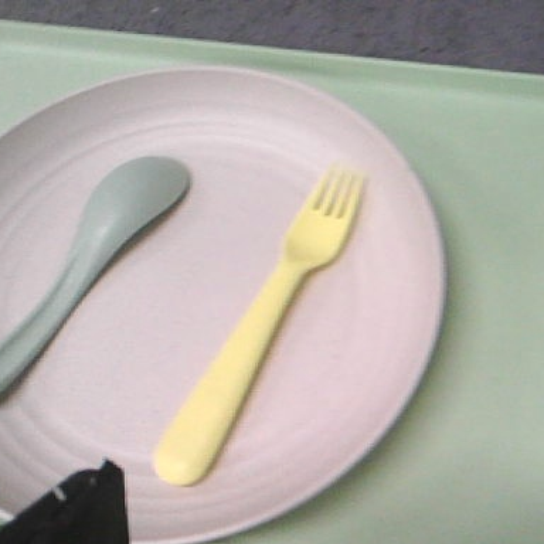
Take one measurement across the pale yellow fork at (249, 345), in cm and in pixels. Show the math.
Real size: about 15.9 cm
Opposite edges: (168, 481), (354, 172)
Size in pixels = sqrt((354 - 168)^2 + (481 - 172)^2) = 361 px
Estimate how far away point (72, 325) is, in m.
0.305
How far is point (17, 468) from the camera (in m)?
0.271
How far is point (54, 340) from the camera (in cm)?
30.2
